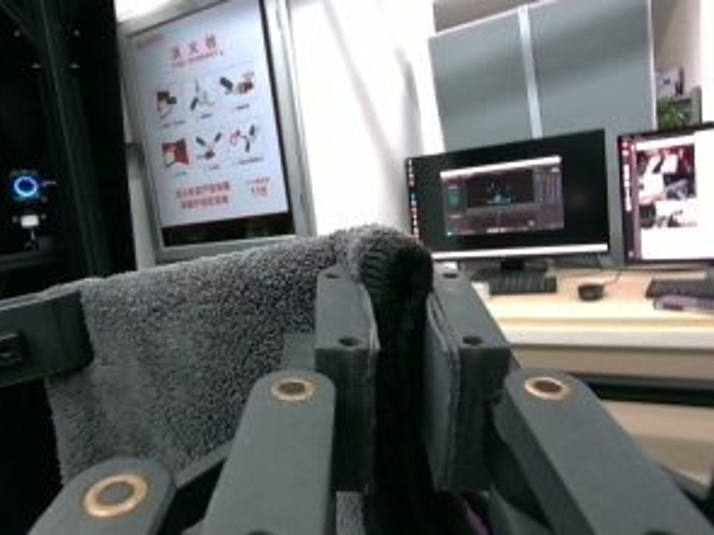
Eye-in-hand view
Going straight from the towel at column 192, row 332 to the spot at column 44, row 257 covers 156 cm.
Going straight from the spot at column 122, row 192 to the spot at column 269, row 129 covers 45 cm.
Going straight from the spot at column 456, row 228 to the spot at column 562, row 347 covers 64 cm.
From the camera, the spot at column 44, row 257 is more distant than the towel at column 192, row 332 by 132 cm.
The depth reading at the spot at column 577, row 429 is 6 cm.
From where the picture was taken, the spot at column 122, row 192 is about 146 cm away.
